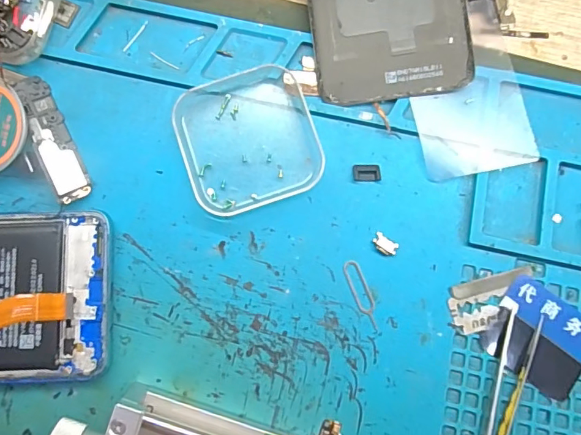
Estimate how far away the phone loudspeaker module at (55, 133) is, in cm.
22.5
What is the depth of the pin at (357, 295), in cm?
21.5
